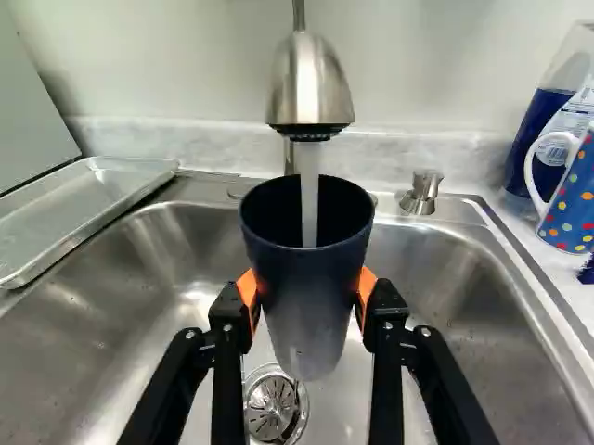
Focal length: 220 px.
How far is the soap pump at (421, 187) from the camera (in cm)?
32.3
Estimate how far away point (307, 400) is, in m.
0.34
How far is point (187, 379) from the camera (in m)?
0.11
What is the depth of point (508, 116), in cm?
35.1
